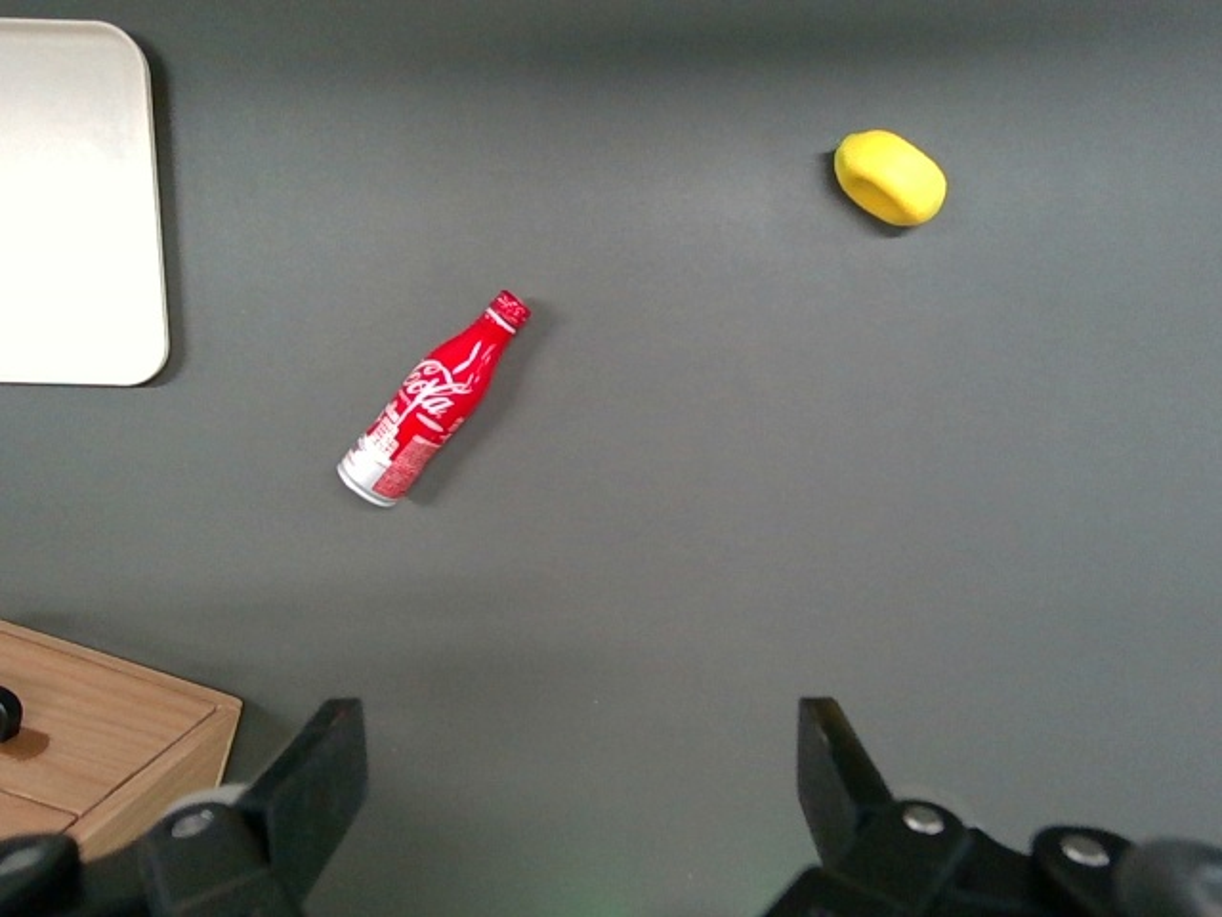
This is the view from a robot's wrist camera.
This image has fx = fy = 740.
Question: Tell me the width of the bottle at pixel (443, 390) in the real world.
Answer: roughly 5.0 centimetres

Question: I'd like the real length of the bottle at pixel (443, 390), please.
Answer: roughly 18.9 centimetres

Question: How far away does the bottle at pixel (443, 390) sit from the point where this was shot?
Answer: roughly 53.7 centimetres

